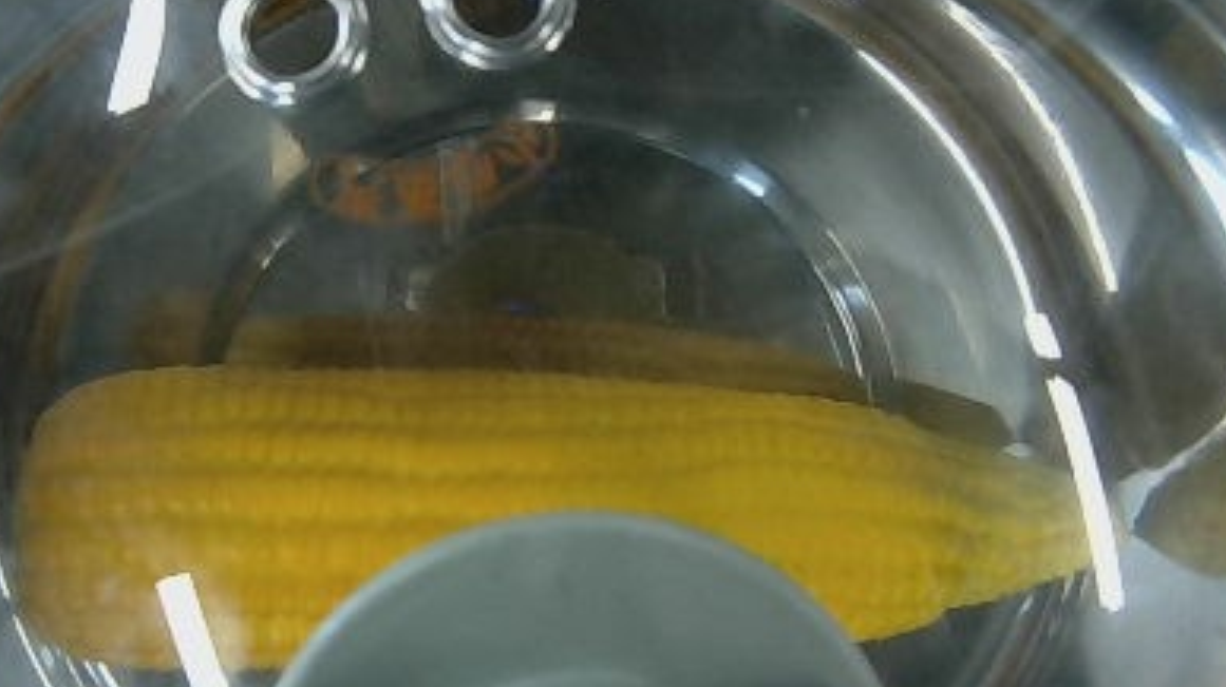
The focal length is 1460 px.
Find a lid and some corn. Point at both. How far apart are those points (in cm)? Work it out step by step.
Lid: at (555, 93), depth ≈ 23.6 cm
Corn: at (274, 485), depth ≈ 22.8 cm
Offset in the image plane ≈ 7.6 cm
Depth offset = 23.6 - 22.8 = 0.8 cm
Total distance = √(offset in the image plane² + depth offset²) = √(7.6² + 0.8²) = 7.6 cm
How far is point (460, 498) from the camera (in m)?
0.228
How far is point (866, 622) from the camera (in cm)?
23.0
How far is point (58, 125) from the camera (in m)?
0.215
